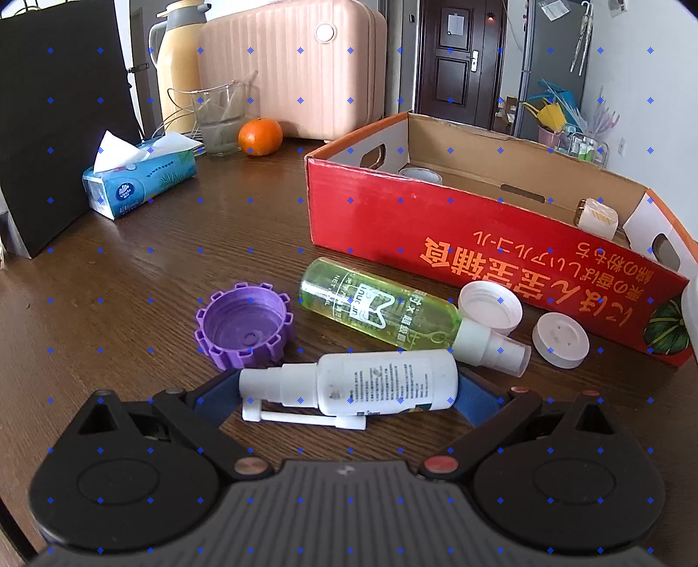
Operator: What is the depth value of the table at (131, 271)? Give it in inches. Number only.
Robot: 9
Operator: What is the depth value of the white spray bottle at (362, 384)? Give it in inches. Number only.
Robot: 5
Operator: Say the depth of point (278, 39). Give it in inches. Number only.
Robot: 14
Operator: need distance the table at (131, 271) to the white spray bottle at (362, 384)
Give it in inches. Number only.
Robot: 9
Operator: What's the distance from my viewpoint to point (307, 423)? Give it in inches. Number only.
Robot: 5
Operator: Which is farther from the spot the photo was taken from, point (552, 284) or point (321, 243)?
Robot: point (321, 243)
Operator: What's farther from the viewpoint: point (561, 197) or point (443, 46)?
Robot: point (443, 46)
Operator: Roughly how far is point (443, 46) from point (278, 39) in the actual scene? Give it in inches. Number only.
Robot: 173
